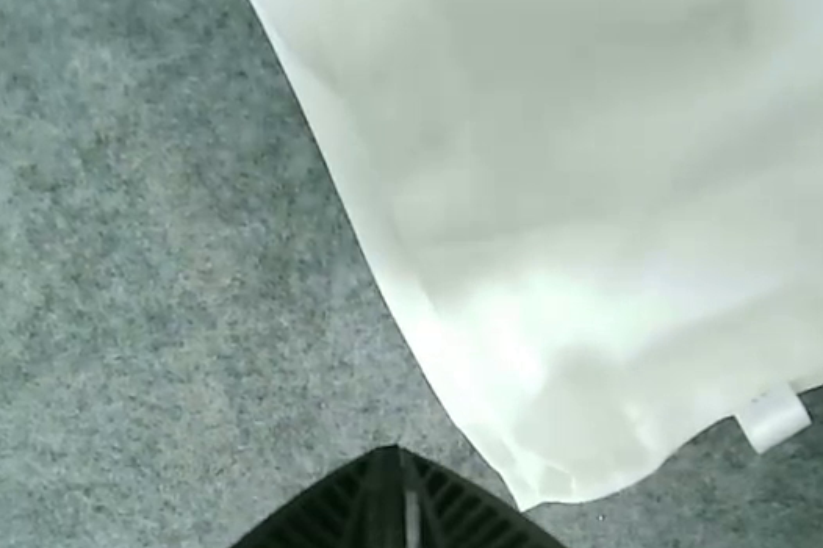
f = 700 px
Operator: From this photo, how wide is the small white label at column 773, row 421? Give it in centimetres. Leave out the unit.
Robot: 1.5
